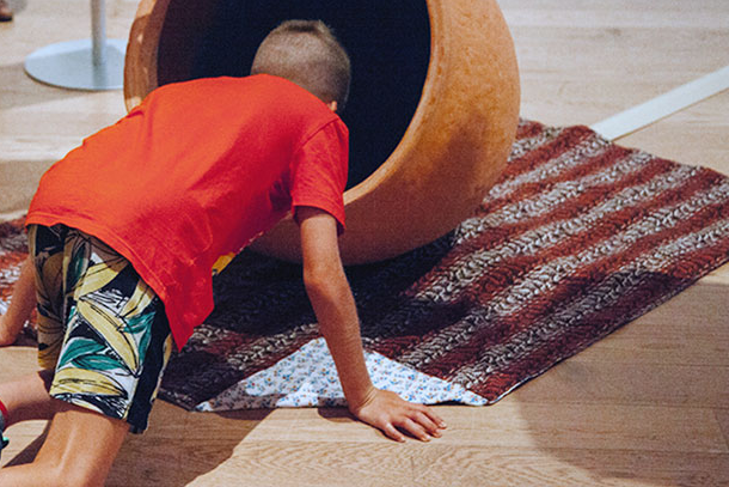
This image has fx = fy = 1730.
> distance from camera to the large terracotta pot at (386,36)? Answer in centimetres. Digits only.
290.2
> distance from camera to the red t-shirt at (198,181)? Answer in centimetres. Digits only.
213.9
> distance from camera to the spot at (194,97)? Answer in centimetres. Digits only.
223.5
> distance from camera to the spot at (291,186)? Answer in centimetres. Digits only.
224.1
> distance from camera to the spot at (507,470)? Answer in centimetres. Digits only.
226.1
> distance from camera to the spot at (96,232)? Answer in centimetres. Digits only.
208.9
